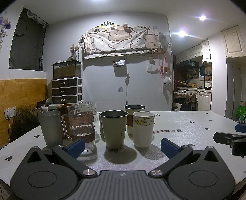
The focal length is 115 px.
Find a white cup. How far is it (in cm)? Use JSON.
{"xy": [143, 129], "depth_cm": 30.7}
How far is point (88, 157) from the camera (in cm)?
28.2
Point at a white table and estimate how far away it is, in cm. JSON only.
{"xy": [192, 123], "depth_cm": 52.2}
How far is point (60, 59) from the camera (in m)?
1.22
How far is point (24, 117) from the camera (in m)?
0.72
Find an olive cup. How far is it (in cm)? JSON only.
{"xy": [114, 129], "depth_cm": 30.3}
